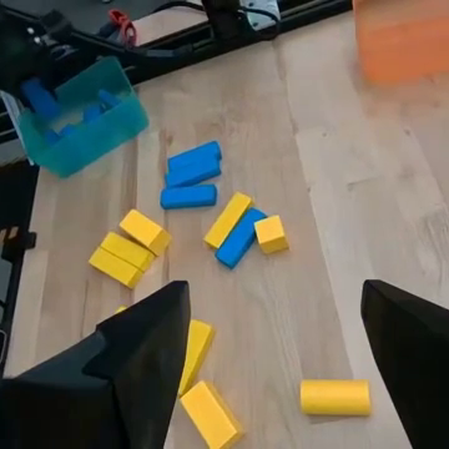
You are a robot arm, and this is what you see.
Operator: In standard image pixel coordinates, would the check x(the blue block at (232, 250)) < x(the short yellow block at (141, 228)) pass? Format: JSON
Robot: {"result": "no"}
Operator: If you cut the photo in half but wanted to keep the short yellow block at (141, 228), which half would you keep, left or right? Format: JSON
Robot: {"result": "left"}
